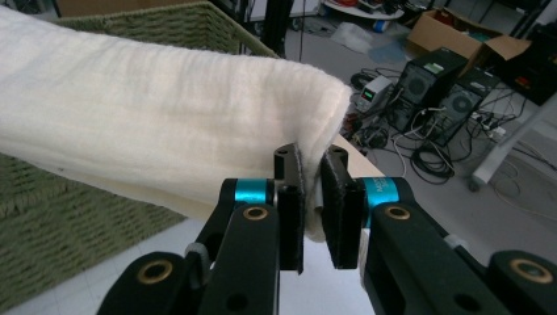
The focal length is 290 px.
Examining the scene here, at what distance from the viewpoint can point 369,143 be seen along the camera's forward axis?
1.432 meters

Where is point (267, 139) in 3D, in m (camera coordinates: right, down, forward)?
(-0.005, -0.009, 0.134)

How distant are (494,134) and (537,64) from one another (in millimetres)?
819

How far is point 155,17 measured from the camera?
1.269ft

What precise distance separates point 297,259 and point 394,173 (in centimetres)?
140.4

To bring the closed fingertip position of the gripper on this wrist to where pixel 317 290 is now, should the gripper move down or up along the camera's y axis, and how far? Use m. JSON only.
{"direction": "down", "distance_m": 0.124}

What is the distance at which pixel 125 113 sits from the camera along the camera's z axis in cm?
14.0

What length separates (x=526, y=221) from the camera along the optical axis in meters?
1.298

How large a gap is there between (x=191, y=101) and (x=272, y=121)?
44mm

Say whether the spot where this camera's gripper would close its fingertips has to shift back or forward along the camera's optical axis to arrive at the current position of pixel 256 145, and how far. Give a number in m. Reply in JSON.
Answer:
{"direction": "forward", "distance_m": 0.023}

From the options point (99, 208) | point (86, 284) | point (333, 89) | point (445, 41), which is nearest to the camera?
point (333, 89)

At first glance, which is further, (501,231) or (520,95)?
(520,95)

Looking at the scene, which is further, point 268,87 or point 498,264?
point 268,87

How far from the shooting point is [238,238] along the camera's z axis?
0.062m

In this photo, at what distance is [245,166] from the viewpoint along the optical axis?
0.450 ft

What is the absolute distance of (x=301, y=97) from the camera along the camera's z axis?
0.420 feet

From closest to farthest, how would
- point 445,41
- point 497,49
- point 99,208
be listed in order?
point 99,208, point 497,49, point 445,41

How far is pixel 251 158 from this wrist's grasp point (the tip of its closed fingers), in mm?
33

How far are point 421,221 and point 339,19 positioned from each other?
9.443ft

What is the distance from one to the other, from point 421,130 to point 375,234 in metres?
1.657

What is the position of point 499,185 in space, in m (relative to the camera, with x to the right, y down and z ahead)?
(1.122, 0.140, 1.428)

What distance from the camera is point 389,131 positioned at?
155.9 cm

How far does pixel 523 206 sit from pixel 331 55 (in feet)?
4.813

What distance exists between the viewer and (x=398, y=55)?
7.532 ft

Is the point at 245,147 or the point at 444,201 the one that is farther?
the point at 444,201

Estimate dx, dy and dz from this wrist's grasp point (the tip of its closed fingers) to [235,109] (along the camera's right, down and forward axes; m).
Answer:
(-0.029, -0.032, 0.027)

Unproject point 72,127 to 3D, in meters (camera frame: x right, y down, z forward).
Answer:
(-0.096, -0.014, 0.133)
